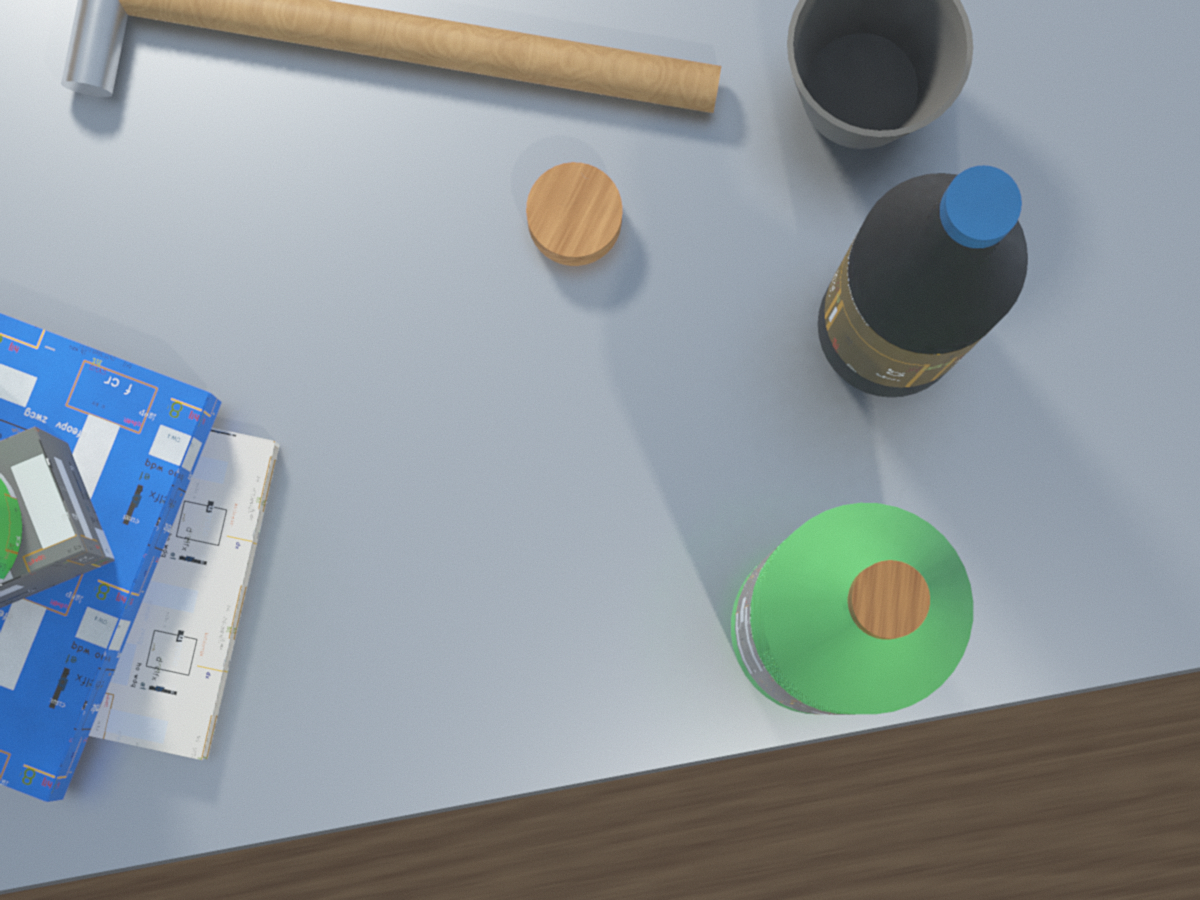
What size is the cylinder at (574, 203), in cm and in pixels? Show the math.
Physical span ≈ 5.3 cm
Edges: (574, 162), (574, 265)
Span in pixels = 265 - 162 = 103 px
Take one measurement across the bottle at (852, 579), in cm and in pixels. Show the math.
Physical span ≈ 8.7 cm
Edges: (852, 504), (852, 714)
Span in pixels = 714 - 504 = 210 px
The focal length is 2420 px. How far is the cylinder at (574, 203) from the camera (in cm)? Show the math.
Distance from the camera = focal length * physical span / span in pixels = 2420 * 5.3 / 103 = 124.5 cm
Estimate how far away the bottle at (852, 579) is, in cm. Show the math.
Distance from the camera = focal length * physical span / span in pixels = 2420 * 8.7 / 210 = 100.3 cm
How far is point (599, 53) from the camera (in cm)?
124.2
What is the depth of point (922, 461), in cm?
124.3
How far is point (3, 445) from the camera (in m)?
1.12
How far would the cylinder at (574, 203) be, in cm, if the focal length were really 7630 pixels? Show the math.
Distance from the camera = focal length * physical span / span in pixels = 7630 * 5.3 / 103 = 392.6 cm
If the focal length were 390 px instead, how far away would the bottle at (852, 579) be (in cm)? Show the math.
Distance from the camera = focal length * physical span / span in pixels = 390 * 8.7 / 210 = 16.2 cm
